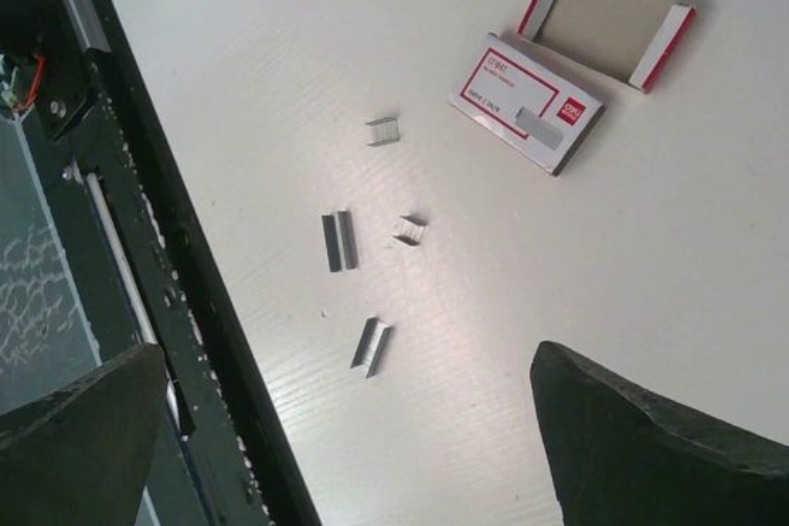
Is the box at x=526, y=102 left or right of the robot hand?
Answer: right
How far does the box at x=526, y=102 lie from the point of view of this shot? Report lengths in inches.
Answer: 11.4
